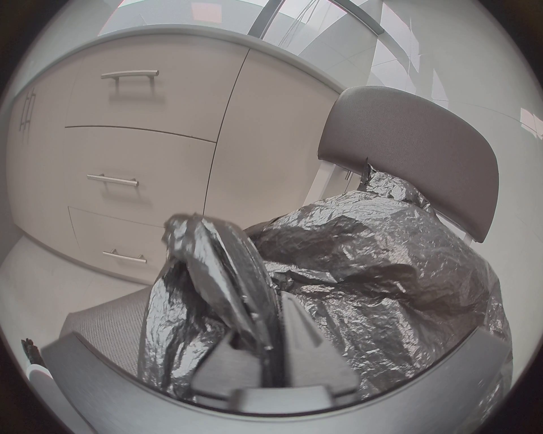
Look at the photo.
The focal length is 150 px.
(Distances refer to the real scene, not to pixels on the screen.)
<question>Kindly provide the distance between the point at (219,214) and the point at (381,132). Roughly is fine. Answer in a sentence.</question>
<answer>Taking depth into account, the point at (219,214) and the point at (381,132) are 15 inches apart.</answer>
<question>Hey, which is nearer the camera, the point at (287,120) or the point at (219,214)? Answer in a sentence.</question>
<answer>Of the point at (287,120) and the point at (219,214), nearest the camera position is the point at (287,120).</answer>
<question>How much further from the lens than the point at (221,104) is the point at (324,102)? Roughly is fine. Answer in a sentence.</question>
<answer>The point at (324,102) sits deeper in the scene than the point at (221,104), by 2 inches.</answer>
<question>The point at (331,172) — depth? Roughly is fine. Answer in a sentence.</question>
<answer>The camera sees the point at (331,172) at a depth of 11 inches.</answer>
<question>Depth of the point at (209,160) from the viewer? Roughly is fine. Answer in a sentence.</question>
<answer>The z-distance from the camera to the point at (209,160) is 11 inches.</answer>
